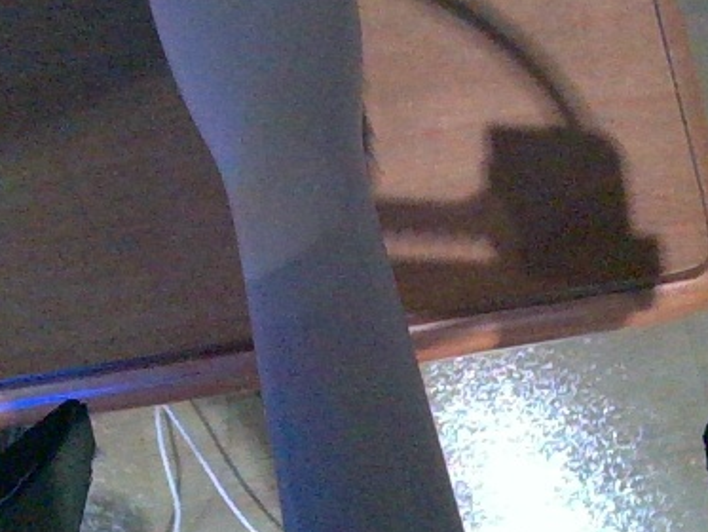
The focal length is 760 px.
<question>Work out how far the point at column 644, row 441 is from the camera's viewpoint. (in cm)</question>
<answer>67 centimeters.</answer>
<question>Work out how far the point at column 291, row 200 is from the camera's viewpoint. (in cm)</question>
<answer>12 centimeters.</answer>
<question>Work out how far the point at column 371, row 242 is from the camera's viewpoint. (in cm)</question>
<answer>12 centimeters.</answer>
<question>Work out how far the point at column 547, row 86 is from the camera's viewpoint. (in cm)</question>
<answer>19 centimeters.</answer>
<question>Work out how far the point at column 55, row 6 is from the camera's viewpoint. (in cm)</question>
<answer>20 centimeters.</answer>
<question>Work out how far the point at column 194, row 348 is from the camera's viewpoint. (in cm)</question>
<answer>18 centimeters.</answer>
